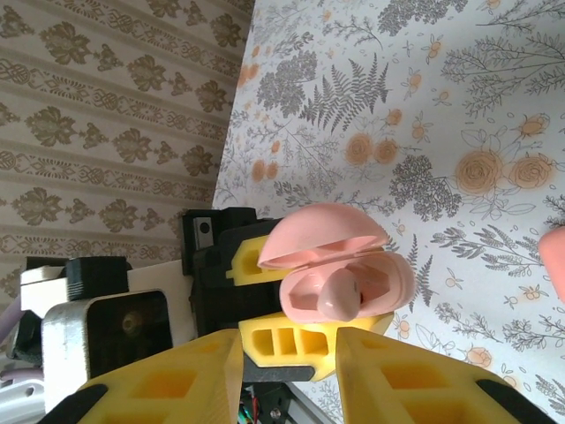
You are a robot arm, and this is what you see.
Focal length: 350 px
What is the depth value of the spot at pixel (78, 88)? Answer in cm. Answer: 59.8cm.
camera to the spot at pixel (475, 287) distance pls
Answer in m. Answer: 0.300m.
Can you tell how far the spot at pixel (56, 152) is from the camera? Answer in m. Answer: 0.598m.
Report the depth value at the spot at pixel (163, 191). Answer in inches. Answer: 28.5in.
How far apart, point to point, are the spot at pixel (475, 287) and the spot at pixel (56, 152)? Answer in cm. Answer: 66.4cm.
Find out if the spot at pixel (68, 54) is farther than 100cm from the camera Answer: No.
